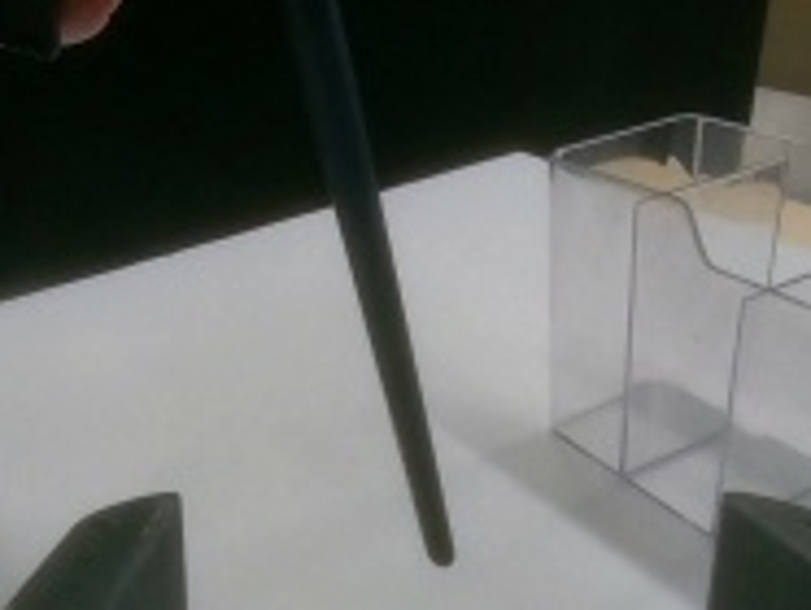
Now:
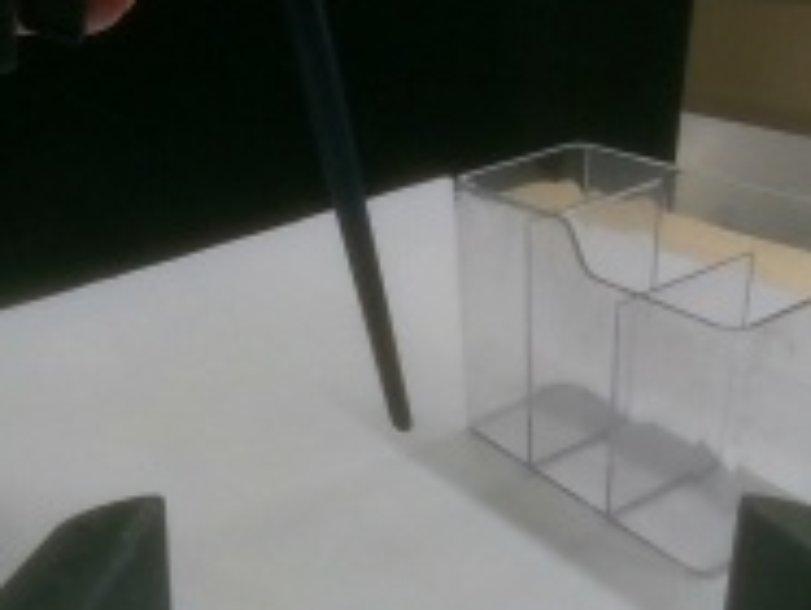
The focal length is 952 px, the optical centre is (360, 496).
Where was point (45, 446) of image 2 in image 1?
[92, 437]
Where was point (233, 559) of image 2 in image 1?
[291, 572]
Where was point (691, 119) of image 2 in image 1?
[764, 94]
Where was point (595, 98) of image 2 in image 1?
[668, 70]
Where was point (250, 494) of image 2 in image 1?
[311, 497]
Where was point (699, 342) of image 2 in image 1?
out of view
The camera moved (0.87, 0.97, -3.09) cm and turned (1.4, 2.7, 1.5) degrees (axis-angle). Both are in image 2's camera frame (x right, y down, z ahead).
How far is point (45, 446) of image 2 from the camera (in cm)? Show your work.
Same point in image 1: (92, 437)
Lens distortion: small
Without the rotation = (92, 437) rotated by (-1.4, -2.7, -1.5) degrees = (42, 467)
Disparity in y = 467 − 446 = 21 px
Pixels from centre = 467 − 496 = -29 px
Depth = (focal length × move down − pixels from centre × move ahead) / disparity = (952 × 0.97 − (-29) × (-3.09)) / 21 = (923.44 − 89.61) / 21 = 833.83 / 21 = 39.7 cm
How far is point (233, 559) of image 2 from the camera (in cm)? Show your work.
Same point in image 1: (291, 572)
Lens distortion: small
Without the rotation = (291, 572) rotated by (-1.4, -2.7, -1.5) degrees = (248, 598)
Disparity in y = 598 − 559 = 39 px
Pixels from centre = 598 − 496 = 102 px
Depth = (focal length × move down − pixels from centre × move ahead) / disparity = (952 × 0.97 − 102 × (-3.09)) / 39 = (923.44 − (-315.18)) / 39 = 1238.62 / 39 = 31.8 cm
